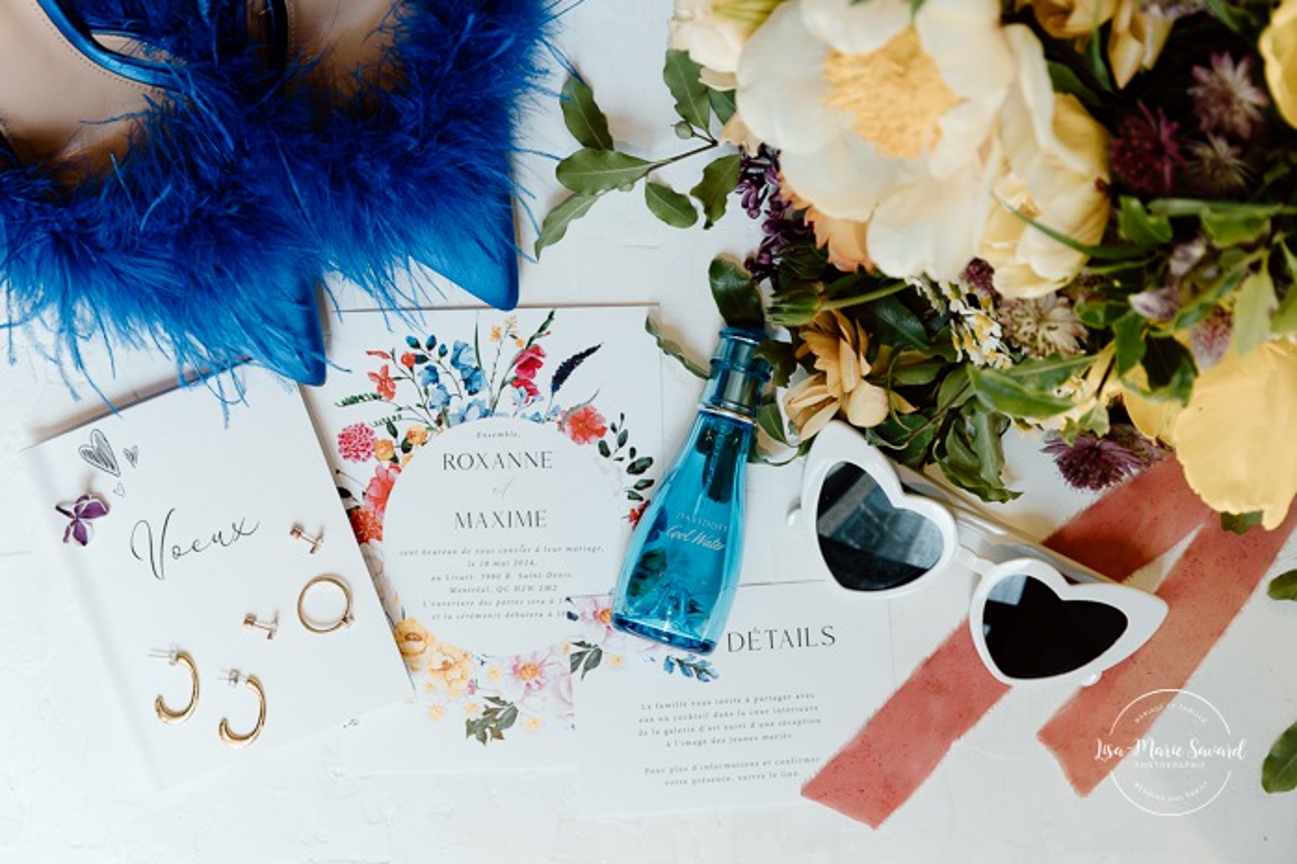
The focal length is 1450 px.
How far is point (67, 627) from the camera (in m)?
0.55
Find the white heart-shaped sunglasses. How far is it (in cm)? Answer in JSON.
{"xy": [950, 532], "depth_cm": 52.8}
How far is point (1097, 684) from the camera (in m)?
0.56
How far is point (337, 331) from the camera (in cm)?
53.4
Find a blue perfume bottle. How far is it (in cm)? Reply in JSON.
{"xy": [695, 513], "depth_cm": 53.7}
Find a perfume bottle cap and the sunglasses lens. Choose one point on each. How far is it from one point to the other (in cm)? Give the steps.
Perfume bottle cap: at (736, 372), depth ≈ 52.6 cm
Sunglasses lens: at (1045, 628), depth ≈ 53.7 cm
Gap in the image plane ≈ 14.9 cm
Depth gap = 53.7 - 52.6 = 1.1 cm
Total distance = √(gap in the image plane² + depth gap²) = √(14.9² + 1.1²) = 14.9 cm
